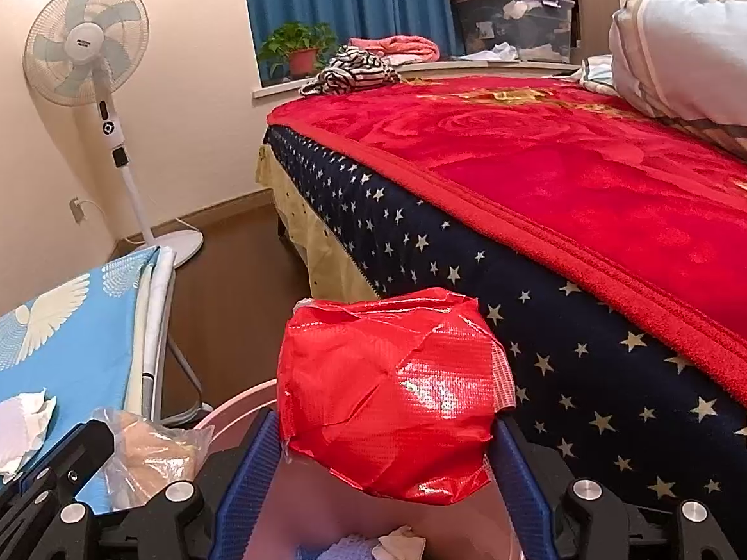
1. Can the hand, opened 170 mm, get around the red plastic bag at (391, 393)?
yes
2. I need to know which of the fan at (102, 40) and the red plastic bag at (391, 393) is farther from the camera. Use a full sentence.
Comparing the fan at (102, 40) with the red plastic bag at (391, 393), the object at greater depth is the fan.
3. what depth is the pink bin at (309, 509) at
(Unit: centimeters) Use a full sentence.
The camera sees the pink bin at (309, 509) at a depth of 38.0 cm.
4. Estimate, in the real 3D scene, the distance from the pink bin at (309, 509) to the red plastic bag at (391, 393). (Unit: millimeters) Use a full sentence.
A string stretched from the pink bin at (309, 509) to the red plastic bag at (391, 393) would measure 338 mm.
